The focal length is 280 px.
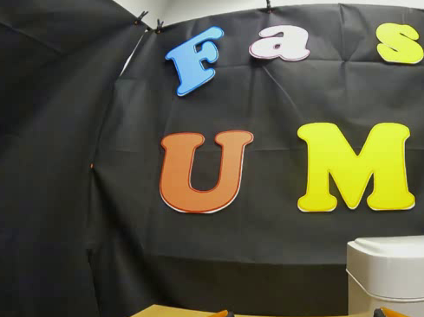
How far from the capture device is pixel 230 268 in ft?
2.264

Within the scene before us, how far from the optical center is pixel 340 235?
2.086 ft

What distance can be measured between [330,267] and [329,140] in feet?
1.319

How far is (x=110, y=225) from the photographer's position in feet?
2.730

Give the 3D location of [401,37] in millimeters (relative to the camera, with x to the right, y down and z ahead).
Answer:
(630, -555, 760)

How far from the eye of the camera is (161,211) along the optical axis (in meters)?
0.815

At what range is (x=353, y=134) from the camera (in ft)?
2.333

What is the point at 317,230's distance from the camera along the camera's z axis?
66.1cm

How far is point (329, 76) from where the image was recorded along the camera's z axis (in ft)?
2.629

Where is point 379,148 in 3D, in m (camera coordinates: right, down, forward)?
(0.457, -0.043, 0.669)

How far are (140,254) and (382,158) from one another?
0.782m

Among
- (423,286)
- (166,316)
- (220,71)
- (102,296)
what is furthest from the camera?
(220,71)

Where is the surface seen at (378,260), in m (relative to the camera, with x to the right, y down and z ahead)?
(0.130, 0.093, 0.177)

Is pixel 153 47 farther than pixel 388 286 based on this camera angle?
Yes

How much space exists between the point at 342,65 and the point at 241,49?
0.362 m

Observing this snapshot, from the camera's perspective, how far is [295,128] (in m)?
0.777

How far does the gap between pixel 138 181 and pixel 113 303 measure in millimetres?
456

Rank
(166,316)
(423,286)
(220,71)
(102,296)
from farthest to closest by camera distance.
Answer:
1. (220,71)
2. (102,296)
3. (166,316)
4. (423,286)

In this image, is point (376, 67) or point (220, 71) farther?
point (220, 71)

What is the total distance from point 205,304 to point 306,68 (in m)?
0.883

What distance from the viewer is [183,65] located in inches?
39.17

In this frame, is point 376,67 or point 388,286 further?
point 376,67

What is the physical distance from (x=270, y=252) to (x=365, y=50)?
2.680ft
